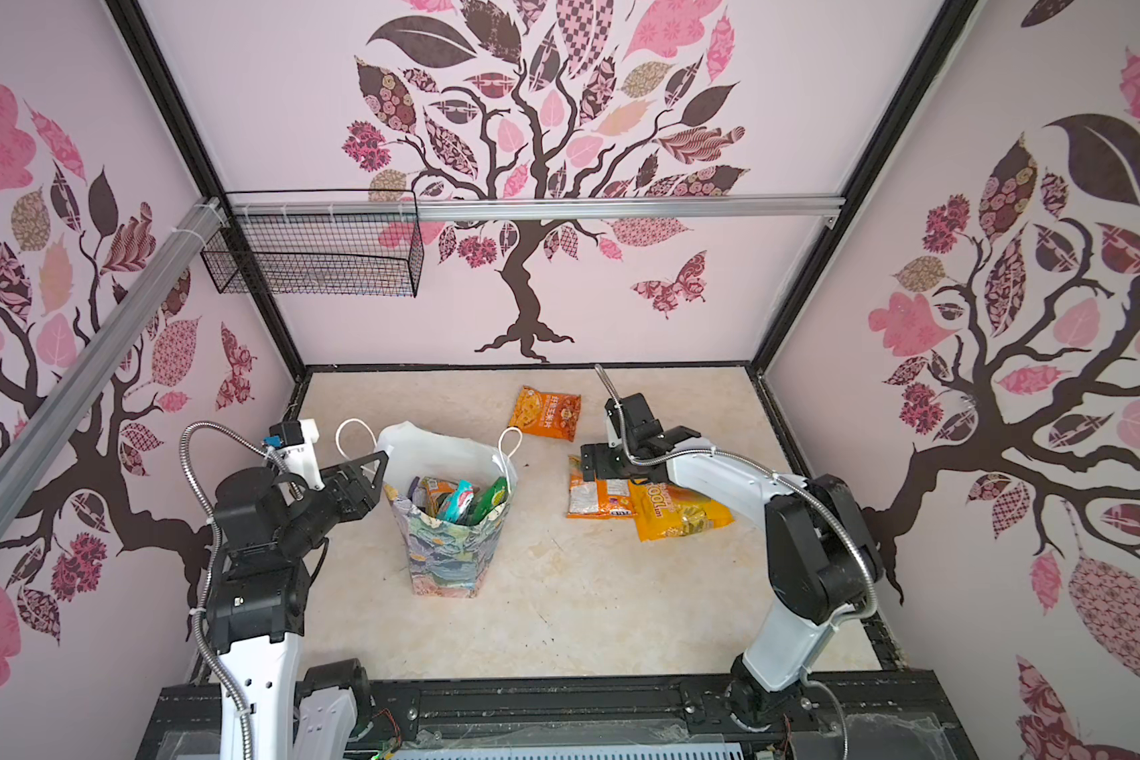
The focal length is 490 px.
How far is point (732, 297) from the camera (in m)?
1.162
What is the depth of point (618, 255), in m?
1.064
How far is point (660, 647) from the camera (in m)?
0.820
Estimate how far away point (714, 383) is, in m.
1.212
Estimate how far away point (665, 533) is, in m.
0.934
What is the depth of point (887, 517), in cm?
87.7
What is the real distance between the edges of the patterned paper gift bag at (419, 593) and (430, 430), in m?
0.292
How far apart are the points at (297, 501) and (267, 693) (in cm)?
20.8
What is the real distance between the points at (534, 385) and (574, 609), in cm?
54.5
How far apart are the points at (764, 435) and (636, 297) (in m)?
0.431
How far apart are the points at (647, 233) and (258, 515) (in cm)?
90.1
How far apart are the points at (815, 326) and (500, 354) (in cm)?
73.8
